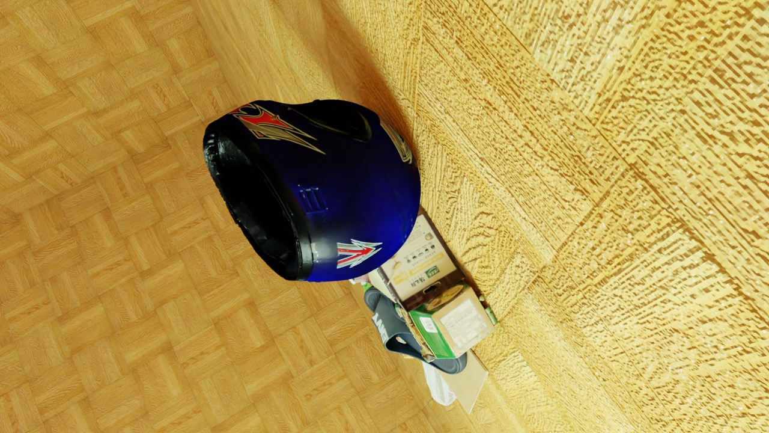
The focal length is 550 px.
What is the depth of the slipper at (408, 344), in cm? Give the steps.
Edges: (364, 289), (466, 366)
Actual span across the view ≈ 26.5 cm
Span in the image = √((466 - 364)² + (366 - 289)²) = 128 px
Depth = focal length × actual span / span in the image = 550 × 26.5 / 128 = 113.9 cm
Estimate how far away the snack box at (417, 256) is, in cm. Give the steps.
Edges: (419, 213), (462, 280)
Actual span across the view ≈ 12.6 cm
Span in the image = √((462 - 419)² + (280 - 213)²) = 80 px
Depth = focal length × actual span / span in the image = 550 × 12.6 / 80 = 86.6 cm
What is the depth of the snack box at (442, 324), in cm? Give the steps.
Edges: (417, 340), (488, 307)
Actual span across the view ≈ 12.3 cm
Span in the image = √((488 - 417)² + (340 - 307)²) = 78 px
Depth = focal length × actual span / span in the image = 550 × 12.3 / 78 = 86.7 cm
